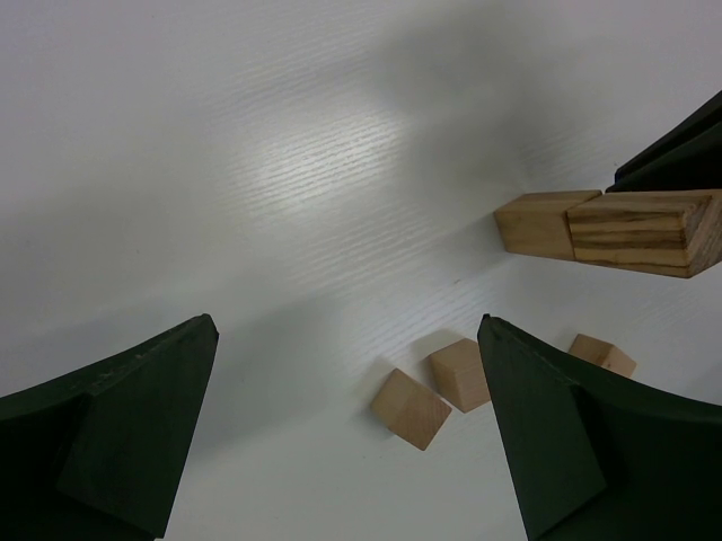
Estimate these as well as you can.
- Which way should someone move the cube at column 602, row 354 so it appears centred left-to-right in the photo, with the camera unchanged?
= left
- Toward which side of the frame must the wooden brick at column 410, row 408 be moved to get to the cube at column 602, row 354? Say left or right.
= right
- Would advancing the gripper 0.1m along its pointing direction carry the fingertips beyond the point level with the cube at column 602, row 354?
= yes
